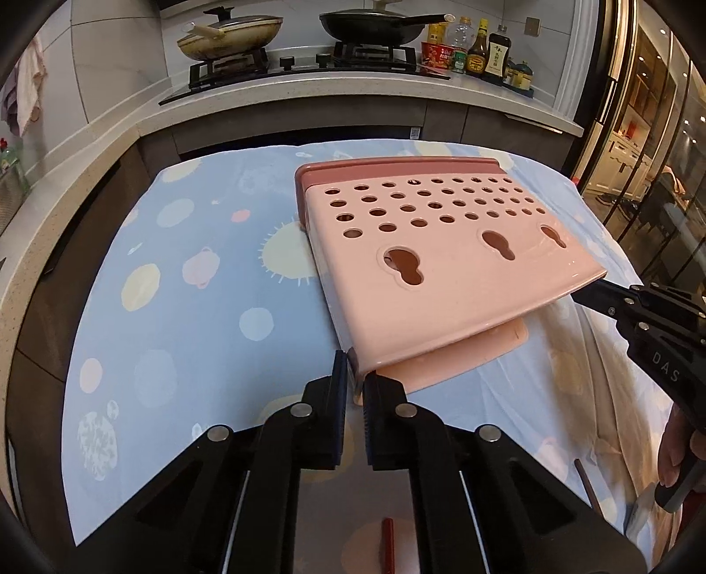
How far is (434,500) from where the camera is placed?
43 millimetres

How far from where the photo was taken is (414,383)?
0.496ft

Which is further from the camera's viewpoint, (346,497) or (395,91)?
(395,91)

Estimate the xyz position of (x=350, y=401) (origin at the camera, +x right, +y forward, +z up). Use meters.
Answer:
(-0.002, 0.144, -0.065)

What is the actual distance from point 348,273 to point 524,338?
0.482 ft

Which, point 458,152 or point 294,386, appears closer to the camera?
point 294,386

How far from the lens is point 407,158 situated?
187mm

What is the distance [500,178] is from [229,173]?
0.281m

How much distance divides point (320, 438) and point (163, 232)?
25.5cm

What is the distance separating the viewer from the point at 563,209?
0.295m

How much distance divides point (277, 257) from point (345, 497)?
0.171 m

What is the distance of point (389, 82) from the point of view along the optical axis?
0.460 meters

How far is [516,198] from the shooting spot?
0.572ft

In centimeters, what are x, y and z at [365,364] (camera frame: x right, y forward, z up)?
(0.4, 9.5, -2.8)

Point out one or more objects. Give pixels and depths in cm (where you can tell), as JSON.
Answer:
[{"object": "pink rack", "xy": [441, 273], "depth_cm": 12.1}, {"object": "red chopstick", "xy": [387, 548]}, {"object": "tabletop", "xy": [185, 309], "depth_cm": 17.2}]

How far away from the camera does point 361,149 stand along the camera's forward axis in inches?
11.99

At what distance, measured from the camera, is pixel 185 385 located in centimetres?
14.0

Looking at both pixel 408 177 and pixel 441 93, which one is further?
pixel 441 93
